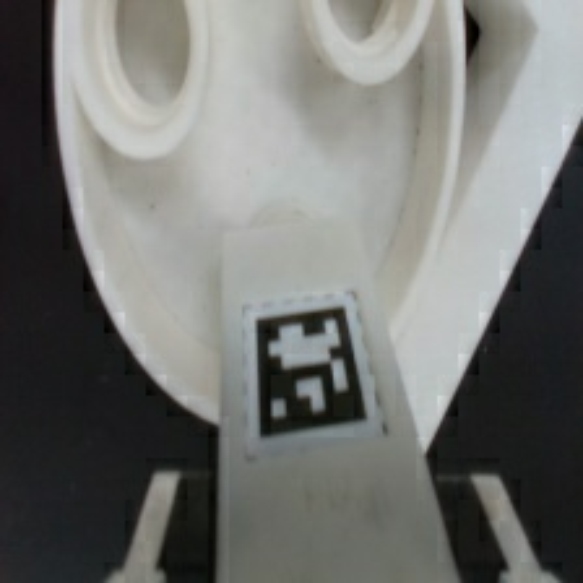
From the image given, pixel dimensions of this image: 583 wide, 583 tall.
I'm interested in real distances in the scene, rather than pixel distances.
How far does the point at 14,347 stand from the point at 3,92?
0.047 metres

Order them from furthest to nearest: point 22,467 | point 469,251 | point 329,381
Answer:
point 22,467 > point 469,251 > point 329,381

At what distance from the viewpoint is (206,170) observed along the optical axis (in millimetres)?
123

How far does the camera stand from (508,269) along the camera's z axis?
11.8cm

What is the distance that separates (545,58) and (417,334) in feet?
0.171

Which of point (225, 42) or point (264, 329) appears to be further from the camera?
point (225, 42)

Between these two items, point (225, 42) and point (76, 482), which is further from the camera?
point (76, 482)

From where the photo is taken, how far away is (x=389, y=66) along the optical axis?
104 mm

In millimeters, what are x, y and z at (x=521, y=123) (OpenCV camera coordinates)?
(61, -25, 111)

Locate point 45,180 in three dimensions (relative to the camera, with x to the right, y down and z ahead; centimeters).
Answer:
(-7.8, -1.9, 12.8)

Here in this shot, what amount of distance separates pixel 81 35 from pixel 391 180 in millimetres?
87

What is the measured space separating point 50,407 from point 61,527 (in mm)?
27

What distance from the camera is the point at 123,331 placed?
4.20 inches

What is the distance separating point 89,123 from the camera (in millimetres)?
105

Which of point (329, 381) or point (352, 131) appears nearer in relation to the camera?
point (329, 381)

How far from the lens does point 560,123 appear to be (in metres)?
0.111

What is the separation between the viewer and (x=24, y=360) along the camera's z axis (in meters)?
0.138

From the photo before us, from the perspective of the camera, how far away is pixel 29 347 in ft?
0.449

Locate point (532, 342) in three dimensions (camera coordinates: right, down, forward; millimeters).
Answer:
(89, 12, 156)

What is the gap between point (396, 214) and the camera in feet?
0.425

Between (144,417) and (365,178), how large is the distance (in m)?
0.089

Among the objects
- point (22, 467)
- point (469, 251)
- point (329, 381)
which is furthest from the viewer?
point (22, 467)

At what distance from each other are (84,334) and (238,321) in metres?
0.077
